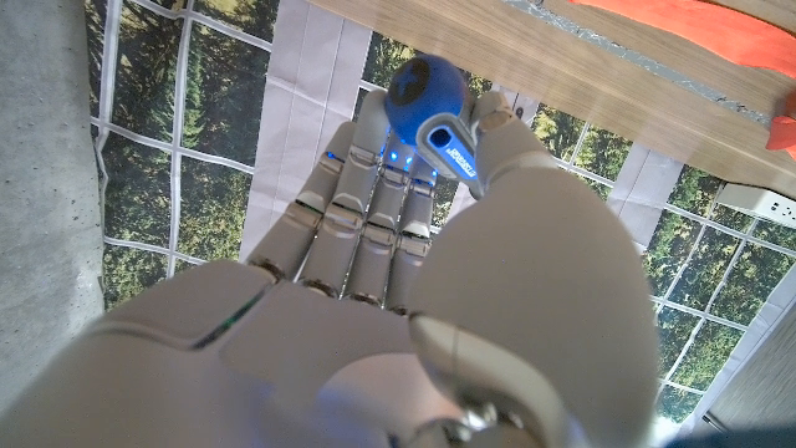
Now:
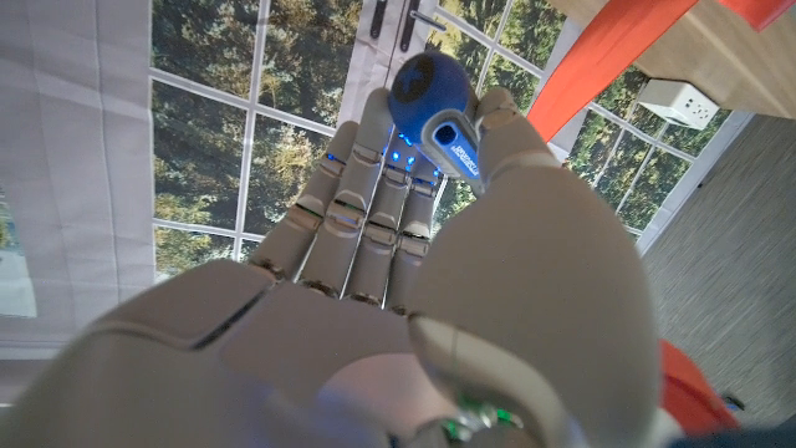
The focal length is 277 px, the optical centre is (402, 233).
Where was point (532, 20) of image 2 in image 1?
[602, 147]
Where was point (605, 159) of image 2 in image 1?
[687, 252]
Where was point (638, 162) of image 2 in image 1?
[728, 255]
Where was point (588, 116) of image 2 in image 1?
[664, 215]
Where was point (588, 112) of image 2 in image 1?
[663, 211]
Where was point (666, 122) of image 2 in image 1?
[754, 219]
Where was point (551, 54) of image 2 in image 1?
[621, 169]
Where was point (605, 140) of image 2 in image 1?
[684, 235]
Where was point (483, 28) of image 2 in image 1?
[560, 155]
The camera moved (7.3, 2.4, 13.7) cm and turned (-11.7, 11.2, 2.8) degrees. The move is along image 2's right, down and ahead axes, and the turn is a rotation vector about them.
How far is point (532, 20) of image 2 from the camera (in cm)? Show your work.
In image 1: (602, 147)
Lens distortion: small, but non-square pixels can throw off triangulation
Estimated depth ~ 45.8 cm
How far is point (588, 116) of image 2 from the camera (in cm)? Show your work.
In image 1: (664, 215)
Lens distortion: small, but non-square pixels can throw off triangulation
Estimated depth ~ 58.2 cm
